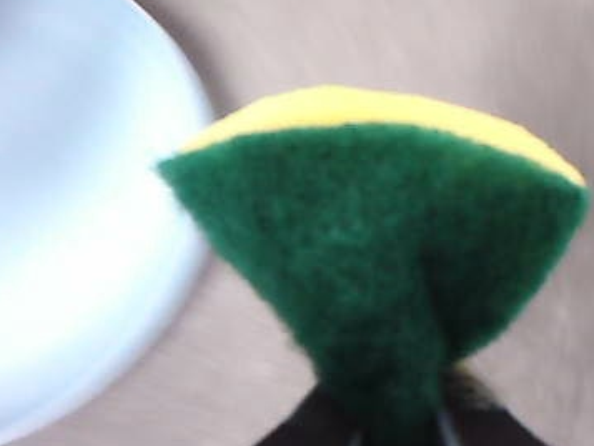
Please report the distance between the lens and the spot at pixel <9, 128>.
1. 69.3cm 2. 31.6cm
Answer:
2
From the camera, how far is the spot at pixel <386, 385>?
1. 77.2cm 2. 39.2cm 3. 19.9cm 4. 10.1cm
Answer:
4
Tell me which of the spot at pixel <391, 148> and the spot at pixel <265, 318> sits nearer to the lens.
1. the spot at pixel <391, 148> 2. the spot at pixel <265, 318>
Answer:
1
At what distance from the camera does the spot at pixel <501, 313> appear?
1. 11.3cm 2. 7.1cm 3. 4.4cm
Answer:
1
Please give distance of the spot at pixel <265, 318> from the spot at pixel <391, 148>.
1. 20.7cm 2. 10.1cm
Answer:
1
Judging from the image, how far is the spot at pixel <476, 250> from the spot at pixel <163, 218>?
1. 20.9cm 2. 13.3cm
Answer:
1
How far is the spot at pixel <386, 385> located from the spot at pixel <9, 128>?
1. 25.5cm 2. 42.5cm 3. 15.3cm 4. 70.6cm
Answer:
1
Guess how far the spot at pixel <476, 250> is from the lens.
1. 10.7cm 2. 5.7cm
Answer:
1
